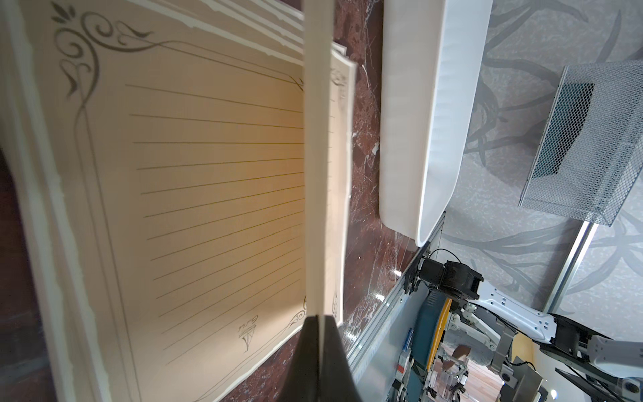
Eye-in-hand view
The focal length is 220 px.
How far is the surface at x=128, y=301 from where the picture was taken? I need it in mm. ~121 millimeters
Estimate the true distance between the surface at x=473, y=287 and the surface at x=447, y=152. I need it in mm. ~368 millimeters
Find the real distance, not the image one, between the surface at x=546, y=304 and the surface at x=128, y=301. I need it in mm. ~1102 millimeters
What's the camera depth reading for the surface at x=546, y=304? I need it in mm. ~751 millimeters
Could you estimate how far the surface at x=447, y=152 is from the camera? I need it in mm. ~430 millimeters
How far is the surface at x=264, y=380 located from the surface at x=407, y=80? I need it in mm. ~327 millimeters
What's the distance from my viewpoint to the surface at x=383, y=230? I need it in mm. ~408 millimeters
